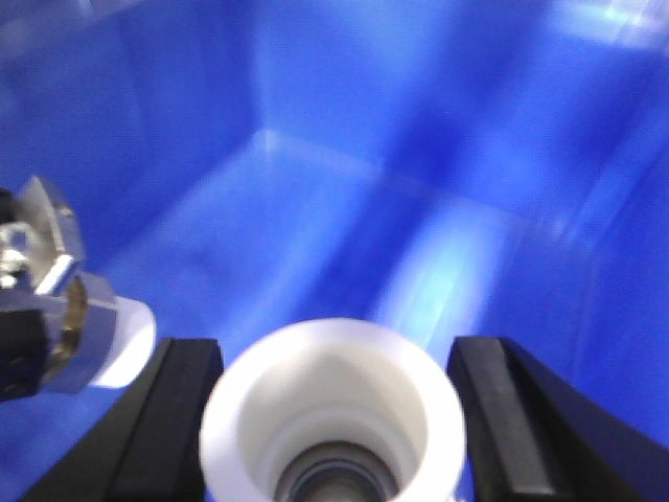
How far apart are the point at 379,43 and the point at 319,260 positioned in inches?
6.11

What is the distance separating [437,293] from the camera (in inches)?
13.63

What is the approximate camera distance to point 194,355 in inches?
3.94

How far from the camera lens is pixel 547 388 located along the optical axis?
0.284ft

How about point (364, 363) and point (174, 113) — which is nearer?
point (364, 363)

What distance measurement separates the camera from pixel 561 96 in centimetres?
32.4

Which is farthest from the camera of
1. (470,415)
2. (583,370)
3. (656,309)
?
(583,370)

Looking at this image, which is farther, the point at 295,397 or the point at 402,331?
the point at 402,331

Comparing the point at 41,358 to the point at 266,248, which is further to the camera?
the point at 266,248

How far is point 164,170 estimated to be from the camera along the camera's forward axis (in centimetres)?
35.7

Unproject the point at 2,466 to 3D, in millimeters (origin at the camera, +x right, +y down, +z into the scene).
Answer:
(-164, 116, 256)

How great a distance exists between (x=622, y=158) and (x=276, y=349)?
309 mm

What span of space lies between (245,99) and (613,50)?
25.5cm

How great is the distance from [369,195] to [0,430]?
0.277 meters

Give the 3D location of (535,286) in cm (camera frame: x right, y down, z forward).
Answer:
(13.8, 3.5, 35.2)

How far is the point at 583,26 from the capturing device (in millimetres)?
295

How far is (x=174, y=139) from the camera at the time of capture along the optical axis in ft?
1.164

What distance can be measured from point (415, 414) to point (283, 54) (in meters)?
0.341

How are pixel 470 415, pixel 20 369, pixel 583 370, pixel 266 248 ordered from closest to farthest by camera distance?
pixel 470 415, pixel 20 369, pixel 583 370, pixel 266 248

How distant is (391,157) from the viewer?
1.339 feet

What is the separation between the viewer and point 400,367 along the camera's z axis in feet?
0.330

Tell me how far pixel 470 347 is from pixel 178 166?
1.004ft

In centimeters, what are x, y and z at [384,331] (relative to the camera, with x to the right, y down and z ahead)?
(1.1, 2.0, 10.5)
